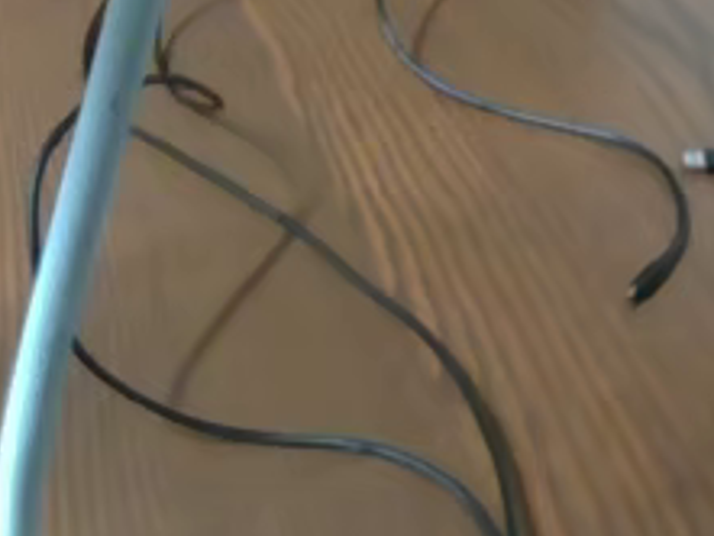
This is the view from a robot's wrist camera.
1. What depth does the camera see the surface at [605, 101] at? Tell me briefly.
The distance between the lens and the surface at [605, 101] is 62 centimetres.
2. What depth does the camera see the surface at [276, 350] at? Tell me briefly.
The distance between the lens and the surface at [276, 350] is 50 centimetres.
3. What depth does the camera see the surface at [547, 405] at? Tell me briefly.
The distance between the lens and the surface at [547, 405] is 45 centimetres.
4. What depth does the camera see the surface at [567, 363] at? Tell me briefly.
The distance between the lens and the surface at [567, 363] is 47 centimetres.
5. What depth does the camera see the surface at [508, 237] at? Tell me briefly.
The distance between the lens and the surface at [508, 237] is 54 centimetres.
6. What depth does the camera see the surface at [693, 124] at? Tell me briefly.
The distance between the lens and the surface at [693, 124] is 59 centimetres.
